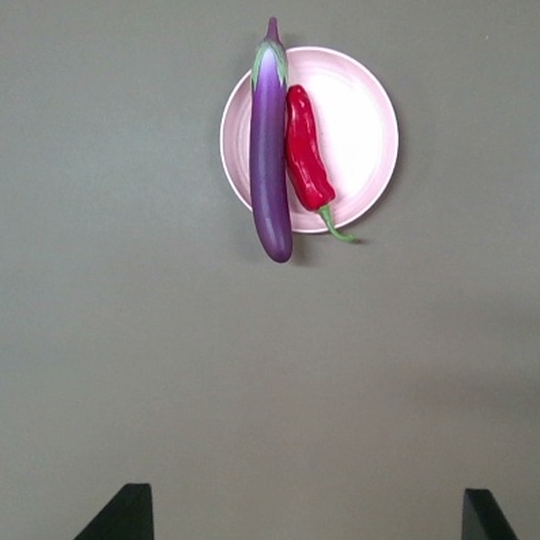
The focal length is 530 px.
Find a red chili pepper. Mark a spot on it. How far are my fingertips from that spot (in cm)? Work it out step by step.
Where the fingertips would meet: pixel (308, 519), depth ≈ 16.4 cm
Red chili pepper: pixel (308, 174), depth ≈ 57.0 cm
Ahead = object depth − fingertip depth = 57.0 − 16.4 = 40.6 cm
Right of the fingertips ≈ -2.6 cm
Down from the fingertips ≈ -21.9 cm
Straight-line distance = √(ahead² + right² + down²) = √(40.6² + (-2.6)² + (-21.9)²) = 46.2 cm
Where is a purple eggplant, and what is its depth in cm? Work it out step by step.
Location: (270, 197)
Edges: (266, 33), (272, 259)
Size in the image = √((272 − 266)² + (259 − 33)²) = 226 px
Actual size ≈ 23.2 cm
Depth = focal length × actual size / size in the image = 530 × 23.2 / 226 = 54.4 cm
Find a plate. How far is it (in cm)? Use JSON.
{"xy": [357, 123], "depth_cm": 59.3}
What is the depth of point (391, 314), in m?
0.635
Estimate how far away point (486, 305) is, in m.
0.626
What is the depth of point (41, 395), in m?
0.679
